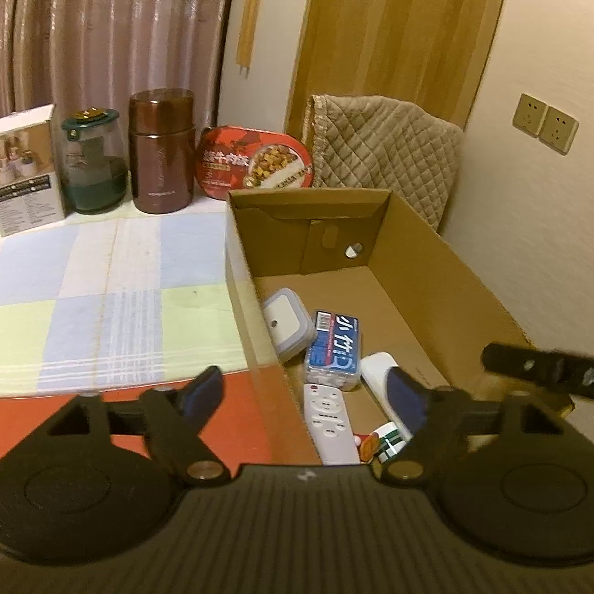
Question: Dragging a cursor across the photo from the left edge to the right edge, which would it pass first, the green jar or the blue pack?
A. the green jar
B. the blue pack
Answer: A. the green jar

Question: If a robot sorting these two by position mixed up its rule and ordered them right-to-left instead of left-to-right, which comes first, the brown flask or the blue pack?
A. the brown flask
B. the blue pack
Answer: B. the blue pack

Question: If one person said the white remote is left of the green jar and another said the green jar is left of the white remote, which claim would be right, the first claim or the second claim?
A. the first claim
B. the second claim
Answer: B. the second claim

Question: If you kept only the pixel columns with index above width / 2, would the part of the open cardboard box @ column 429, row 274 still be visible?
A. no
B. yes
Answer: B. yes

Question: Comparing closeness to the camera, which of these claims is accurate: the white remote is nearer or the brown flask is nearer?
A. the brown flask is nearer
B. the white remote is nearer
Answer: B. the white remote is nearer

